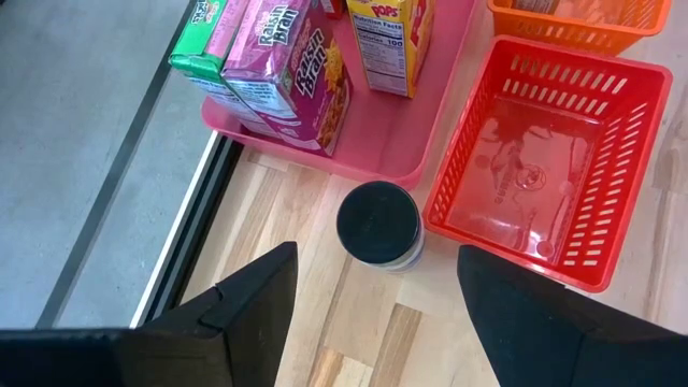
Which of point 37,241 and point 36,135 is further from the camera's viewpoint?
point 36,135

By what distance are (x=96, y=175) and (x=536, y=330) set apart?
5.690 ft

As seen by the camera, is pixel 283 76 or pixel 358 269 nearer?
pixel 283 76

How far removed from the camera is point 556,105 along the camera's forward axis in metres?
0.281

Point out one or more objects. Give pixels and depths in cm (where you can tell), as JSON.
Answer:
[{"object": "red basket", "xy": [538, 161], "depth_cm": 27.6}, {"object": "pink tray", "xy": [355, 161]}, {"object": "black-lidded jar", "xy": [377, 218], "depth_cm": 18.3}]

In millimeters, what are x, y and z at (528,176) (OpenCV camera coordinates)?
(144, -16, 275)

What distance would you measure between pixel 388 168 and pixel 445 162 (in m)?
0.074

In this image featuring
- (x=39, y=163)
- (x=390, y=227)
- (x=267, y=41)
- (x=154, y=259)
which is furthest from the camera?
(x=39, y=163)

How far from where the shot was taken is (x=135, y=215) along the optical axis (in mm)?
1326

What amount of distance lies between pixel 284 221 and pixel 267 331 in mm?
239

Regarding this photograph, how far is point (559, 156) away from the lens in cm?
27.3

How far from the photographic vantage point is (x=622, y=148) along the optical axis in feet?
0.769

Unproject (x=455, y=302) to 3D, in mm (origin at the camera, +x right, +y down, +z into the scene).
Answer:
(83, 81, 266)

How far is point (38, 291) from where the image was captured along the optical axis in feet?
4.416

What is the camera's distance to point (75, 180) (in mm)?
1446

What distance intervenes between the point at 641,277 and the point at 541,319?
0.245m

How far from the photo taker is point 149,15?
1.583 m

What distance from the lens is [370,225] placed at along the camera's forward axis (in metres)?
0.183
